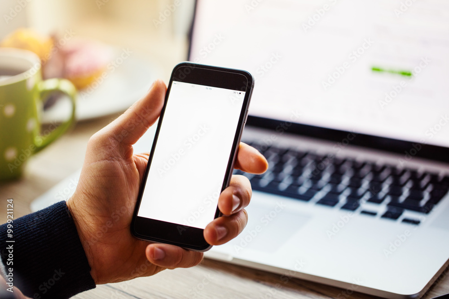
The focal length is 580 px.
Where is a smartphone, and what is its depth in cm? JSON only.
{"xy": [192, 153], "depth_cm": 43.5}
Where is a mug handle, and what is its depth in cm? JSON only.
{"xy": [64, 125], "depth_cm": 56.2}
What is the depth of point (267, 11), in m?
0.548
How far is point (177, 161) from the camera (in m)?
0.438
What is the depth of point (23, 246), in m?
0.413
